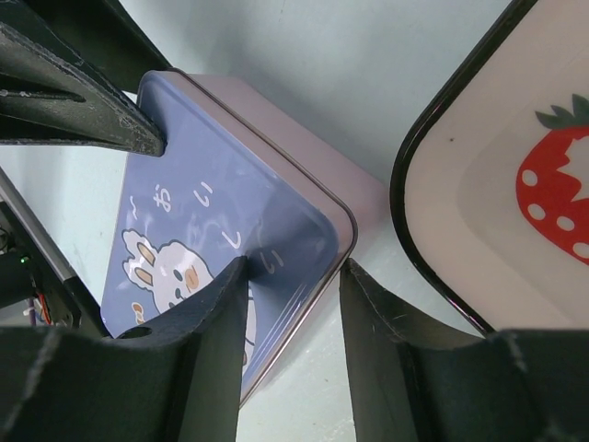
Please compute the straight-line distance between the point at [128, 47] and the point at [340, 418]. (in cm) A rough figure will do. Digits only.
23

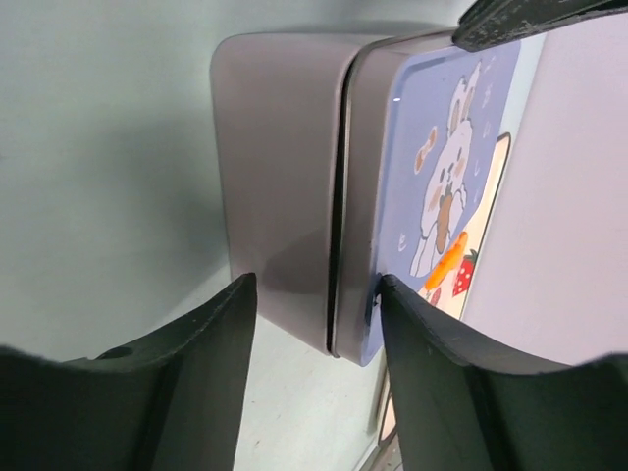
Please compute the straight-line distance between the point at [515, 130] and the point at [326, 159]. (in cm) A rough figure will do. Digits only.
56

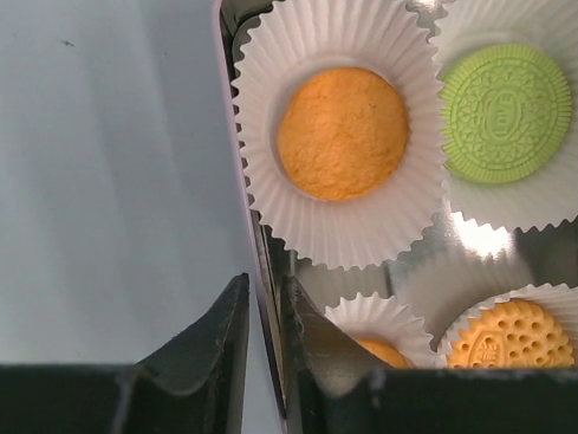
Please compute the straight-line distance between the point at [19, 49] and the point at [195, 414]. (in cm) A rough figure will do. Digits only.
16

